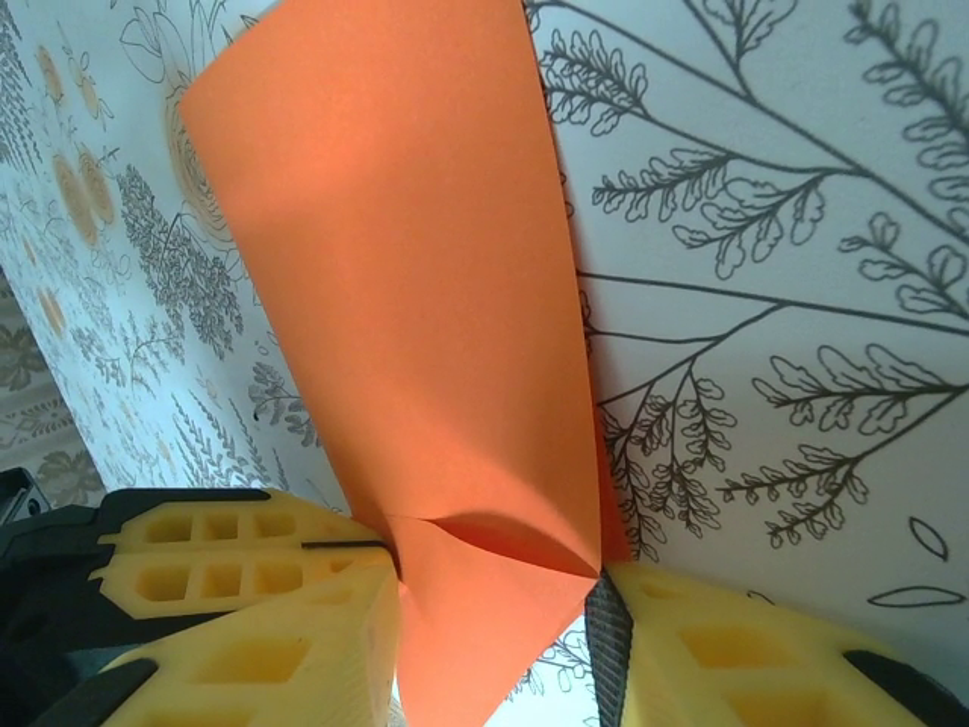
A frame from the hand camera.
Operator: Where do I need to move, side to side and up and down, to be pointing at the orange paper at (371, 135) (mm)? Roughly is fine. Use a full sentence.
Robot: In the wrist camera view, aligning the jaws with the orange paper at (371, 135) takes a move of 20 mm to the left and 65 mm up.
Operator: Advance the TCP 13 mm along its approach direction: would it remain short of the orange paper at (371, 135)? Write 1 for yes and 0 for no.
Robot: 1
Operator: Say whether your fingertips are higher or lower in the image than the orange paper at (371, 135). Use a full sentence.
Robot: The fingertips are lower in the image.
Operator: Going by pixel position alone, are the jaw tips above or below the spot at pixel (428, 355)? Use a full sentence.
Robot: In the picture, the jaw tips are below the spot at pixel (428, 355).
